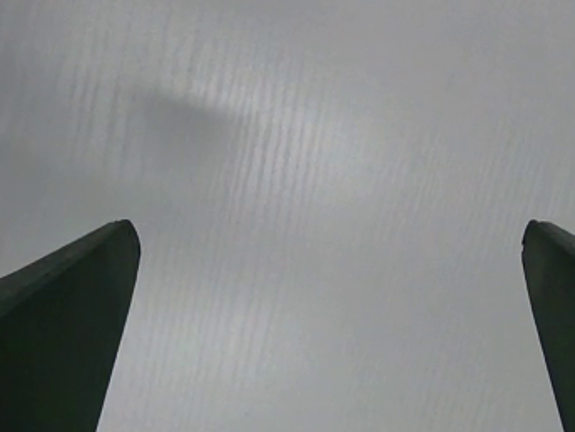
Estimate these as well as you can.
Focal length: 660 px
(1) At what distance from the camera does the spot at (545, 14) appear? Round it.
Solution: 27 cm.
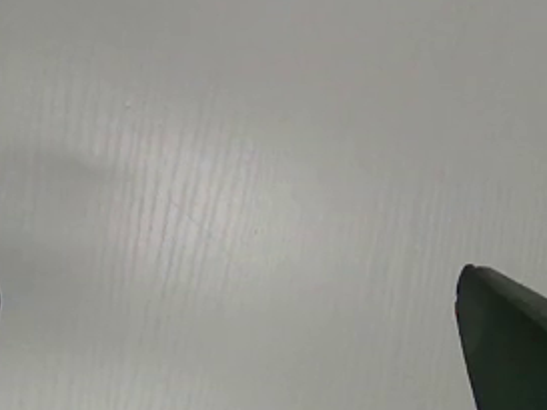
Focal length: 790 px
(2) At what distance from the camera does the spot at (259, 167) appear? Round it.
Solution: 31 cm.
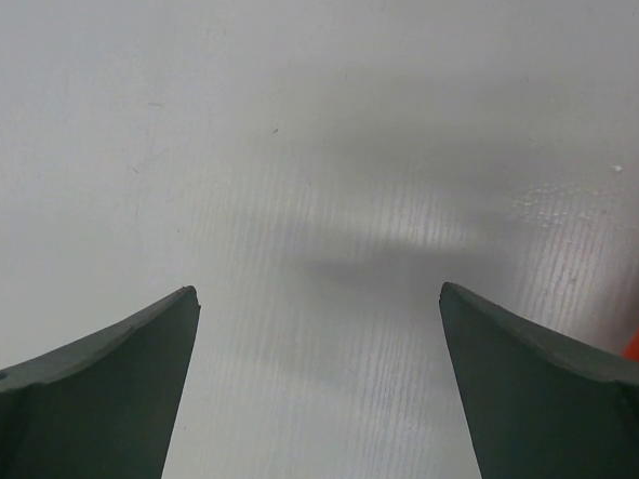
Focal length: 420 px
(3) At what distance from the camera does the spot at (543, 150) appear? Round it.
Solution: 19 cm.
